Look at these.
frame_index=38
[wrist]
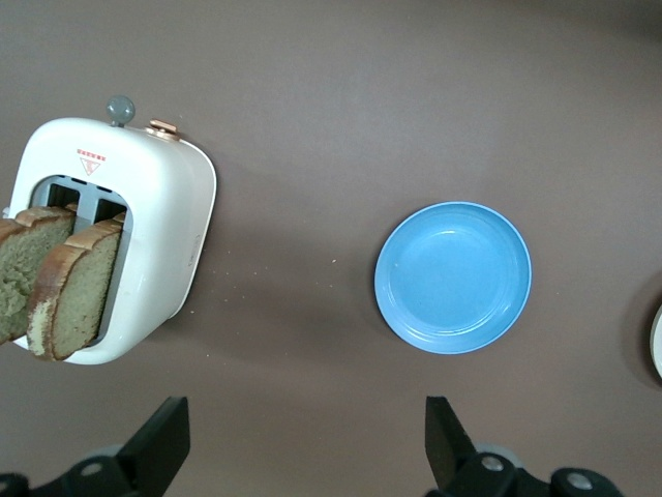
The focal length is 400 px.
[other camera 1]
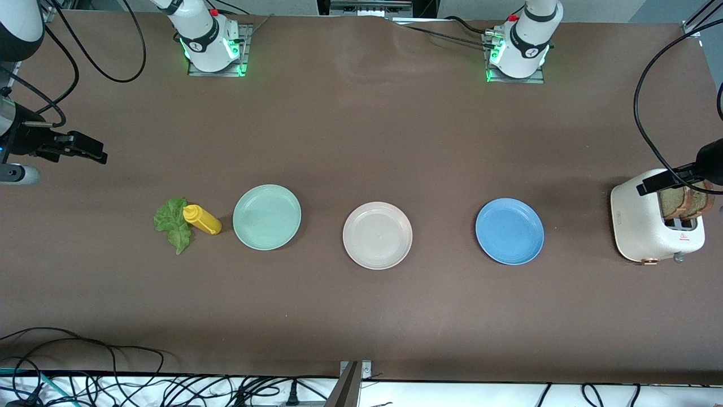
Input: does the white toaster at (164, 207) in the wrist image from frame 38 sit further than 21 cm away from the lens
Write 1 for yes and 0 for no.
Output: 1
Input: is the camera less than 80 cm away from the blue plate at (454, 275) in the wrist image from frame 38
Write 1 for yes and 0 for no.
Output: 1
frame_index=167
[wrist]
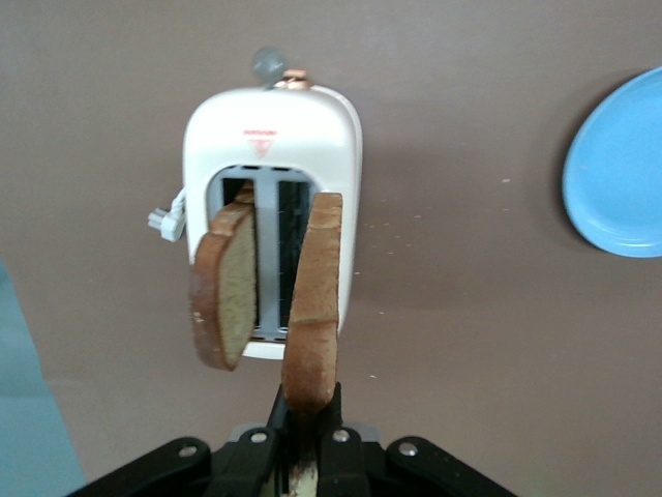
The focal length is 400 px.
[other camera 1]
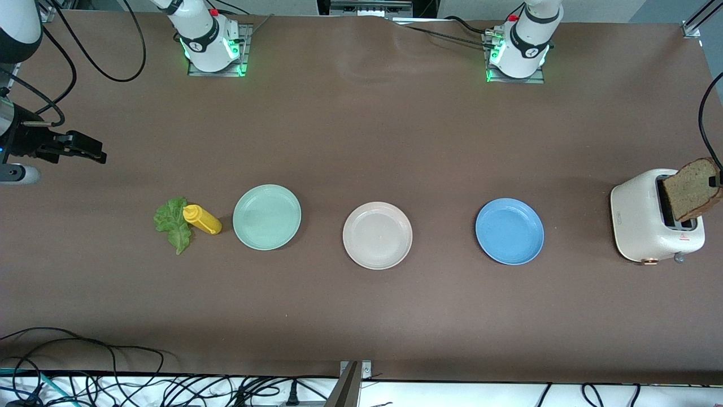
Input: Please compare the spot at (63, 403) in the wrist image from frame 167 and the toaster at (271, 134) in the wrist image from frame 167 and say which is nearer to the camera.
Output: Going with the toaster at (271, 134) in the wrist image from frame 167.
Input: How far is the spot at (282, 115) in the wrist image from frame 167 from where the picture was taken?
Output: About 27.3 cm from the camera.
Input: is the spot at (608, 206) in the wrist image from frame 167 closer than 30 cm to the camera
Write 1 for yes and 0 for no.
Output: 0
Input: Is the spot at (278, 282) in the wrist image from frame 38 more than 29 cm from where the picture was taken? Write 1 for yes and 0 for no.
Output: 1
